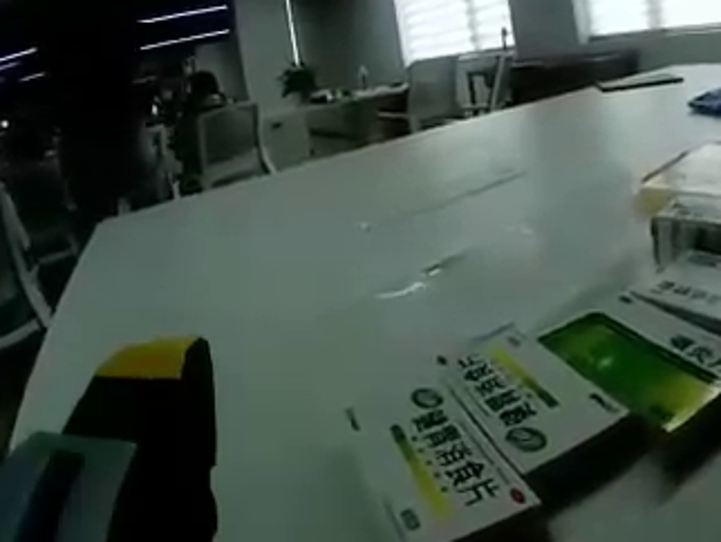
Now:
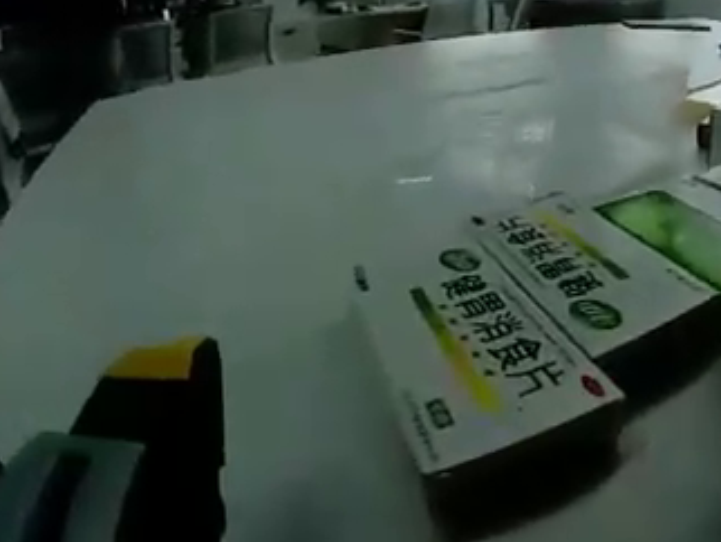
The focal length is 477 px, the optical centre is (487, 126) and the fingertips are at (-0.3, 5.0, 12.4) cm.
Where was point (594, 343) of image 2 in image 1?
[523, 463]
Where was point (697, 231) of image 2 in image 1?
[623, 352]
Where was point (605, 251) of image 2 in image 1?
[541, 382]
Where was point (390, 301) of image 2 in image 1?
[375, 439]
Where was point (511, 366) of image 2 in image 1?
[460, 483]
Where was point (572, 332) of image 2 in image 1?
[507, 454]
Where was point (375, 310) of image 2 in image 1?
[363, 446]
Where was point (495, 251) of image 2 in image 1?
[455, 388]
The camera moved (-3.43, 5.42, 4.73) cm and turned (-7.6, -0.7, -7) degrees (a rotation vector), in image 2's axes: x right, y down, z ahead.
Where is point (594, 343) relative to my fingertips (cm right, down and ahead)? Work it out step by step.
Match in image 1: (523, 463)
Lens distortion: too large to triangulate
Estimated depth ~ 14.3 cm
Right of the camera ~ 3.5 cm
Down from the camera ~ 7.2 cm
Offset = (right, down, depth) - fingertips = (3.5, 7.2, 14.3) - (-0.3, 5.0, 12.4) = (3.8, 2.2, 1.9) cm
Between the fingers? no
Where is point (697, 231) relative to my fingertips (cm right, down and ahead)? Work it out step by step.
Match in image 1: (623, 352)
Lens distortion: significant, but it mostly cancels in the depth
Corrected for the turn = (623, 352) rotated by (7.6, 0.7, 7) degrees = (598, 294)
Disparity in x = 598 - 697 = -99 px
Pixels from centre = 598 - 487 = 111 px
Depth = (focal length * move right - pixels from centre * move ahead) / disparity = (477 * (-3.43) - 111 * 4.73) / (-99) = (-1636.11 - 525.03) / (-99) = -2161.14 / (-99) = 21.8 cm
Right of the camera ~ 10.5 cm
Down from the camera ~ 5.3 cm
Offset = (right, down, depth) - fingertips = (10.5, 5.3, 21.8) - (-0.3, 5.0, 12.4) = (10.8, 0.3, 9.4) cm
Between the fingers? no
